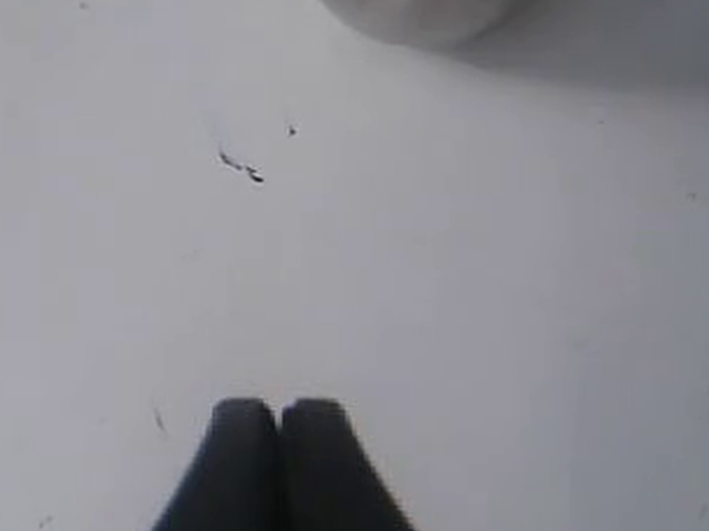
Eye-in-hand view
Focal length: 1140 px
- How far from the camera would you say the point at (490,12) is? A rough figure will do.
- approx. 29 centimetres
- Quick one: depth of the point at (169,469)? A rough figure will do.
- approx. 28 centimetres
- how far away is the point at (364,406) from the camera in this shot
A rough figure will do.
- approx. 29 centimetres
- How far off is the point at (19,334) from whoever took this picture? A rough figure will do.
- approx. 29 centimetres
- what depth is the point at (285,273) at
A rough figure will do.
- approx. 30 centimetres
